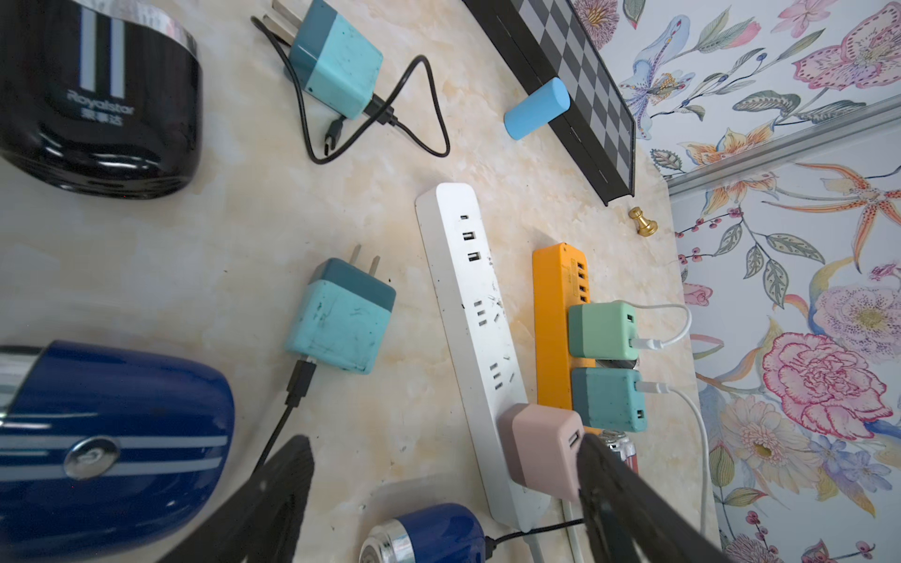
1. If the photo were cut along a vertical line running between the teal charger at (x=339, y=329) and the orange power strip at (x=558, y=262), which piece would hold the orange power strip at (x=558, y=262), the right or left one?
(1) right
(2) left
1
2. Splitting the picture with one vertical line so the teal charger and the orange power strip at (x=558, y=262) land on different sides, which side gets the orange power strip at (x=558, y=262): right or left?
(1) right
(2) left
1
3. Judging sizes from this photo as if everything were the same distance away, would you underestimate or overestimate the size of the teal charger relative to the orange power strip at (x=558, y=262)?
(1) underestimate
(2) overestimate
2
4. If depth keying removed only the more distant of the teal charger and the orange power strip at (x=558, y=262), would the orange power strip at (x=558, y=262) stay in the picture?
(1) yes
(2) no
2
